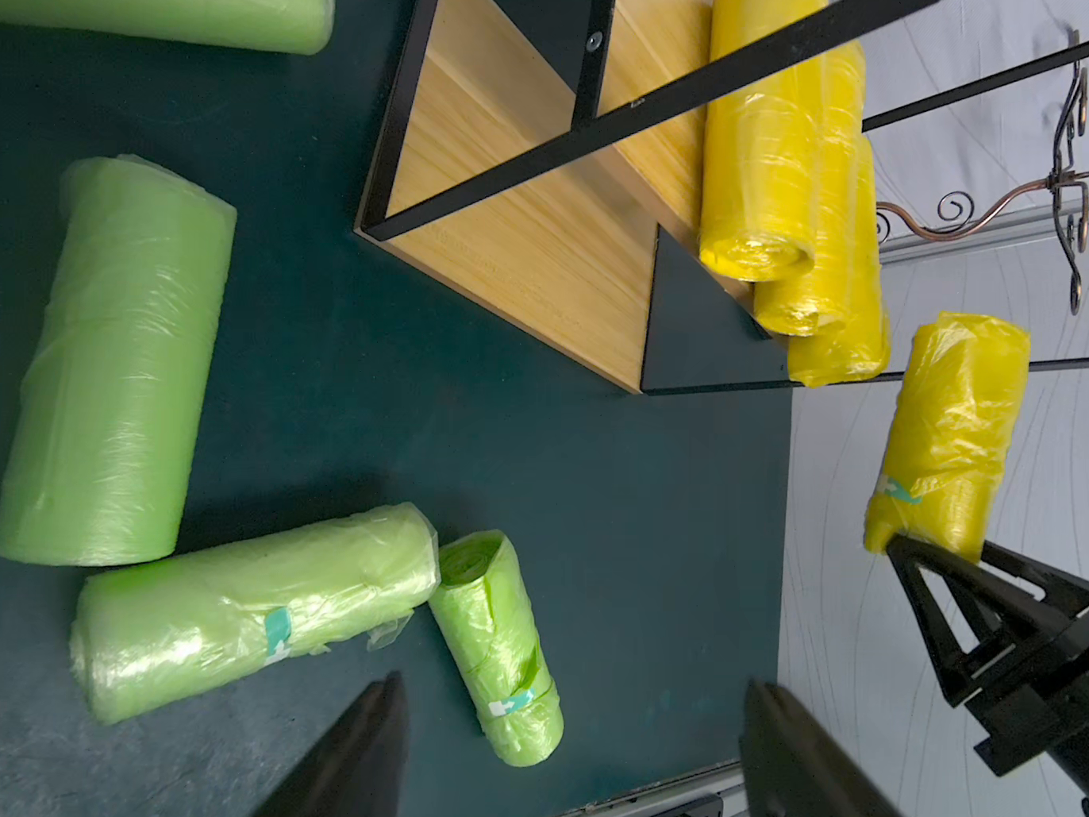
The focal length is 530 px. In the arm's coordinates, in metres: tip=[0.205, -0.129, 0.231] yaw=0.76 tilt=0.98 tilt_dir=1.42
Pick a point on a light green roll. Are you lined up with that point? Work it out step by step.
Light green roll: at (113, 389)
Going straight down, the gripper lands at: (229, 569)
Error right in the image: about -0.038 m
Error up in the image: about 0.066 m
Image right, in the arm's axes = (cos(yaw), sin(yaw)) = (cos(0.76), sin(0.76)) = (0.725, 0.689)
Image up, in the arm's axes = (-sin(yaw), cos(yaw)) = (-0.689, 0.725)
Move = error right * image right + error up * image up = -0.038 * (0.725, 0.689) + 0.066 * (-0.689, 0.725) = (-0.073, 0.022) m
Goal = tip + move = (0.205, -0.129) + (-0.073, 0.022) = (0.132, -0.107) m
Distance to move = sqrt((-0.073)^2 + 0.022^2) = 0.076 m
Lined up (within 0.02 m)? 0.076 >= 0.02, so no
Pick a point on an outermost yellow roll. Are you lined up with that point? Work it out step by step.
Outermost yellow roll: at (970, 359)
Going straight down, the gripper lands at: (229, 569)
Error right in the image: about 0.280 m
Error up in the image: about 0.088 m
Image right, in the arm's axes = (cos(yaw), sin(yaw)) = (cos(0.76), sin(0.76)) = (0.725, 0.689)
Image up, in the arm's axes = (-sin(yaw), cos(yaw)) = (-0.689, 0.725)
Move = error right * image right + error up * image up = 0.280 * (0.725, 0.689) + 0.088 * (-0.689, 0.725) = (0.142, 0.257) m
Goal = tip + move = (0.205, -0.129) + (0.142, 0.257) = (0.347, 0.128) m
Distance to move = sqrt(0.142^2 + 0.257^2) = 0.294 m
Lined up (within 0.02 m)? 0.294 >= 0.02, so no
